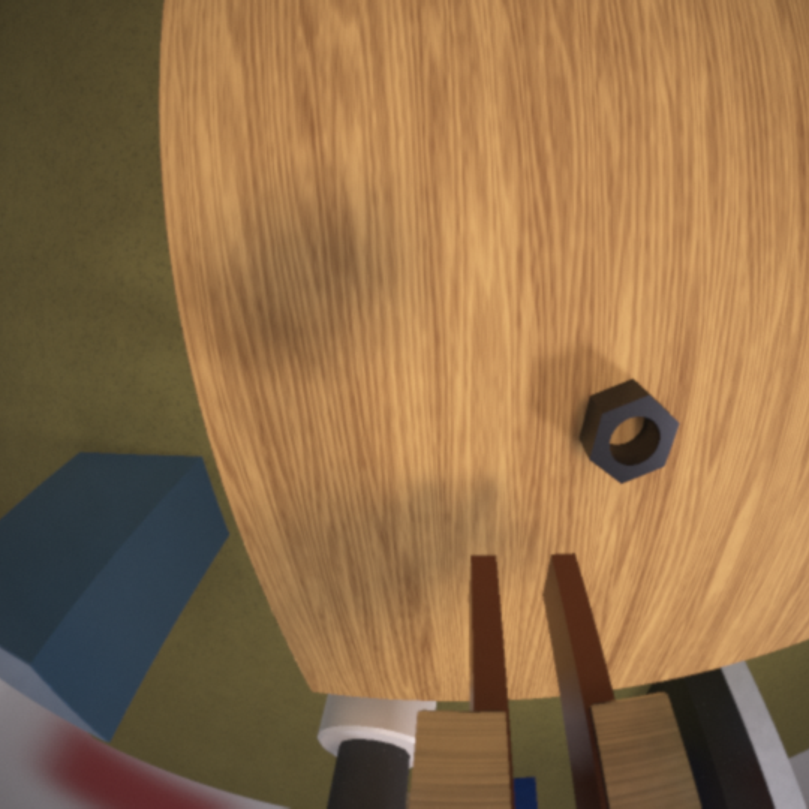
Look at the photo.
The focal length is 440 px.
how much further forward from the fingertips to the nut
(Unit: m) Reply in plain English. Estimated 0.052 m.
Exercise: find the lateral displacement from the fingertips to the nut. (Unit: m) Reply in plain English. Roughly 0.052 m right.
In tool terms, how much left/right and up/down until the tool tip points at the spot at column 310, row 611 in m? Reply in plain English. 0.097 m left and 0.100 m down should do it.
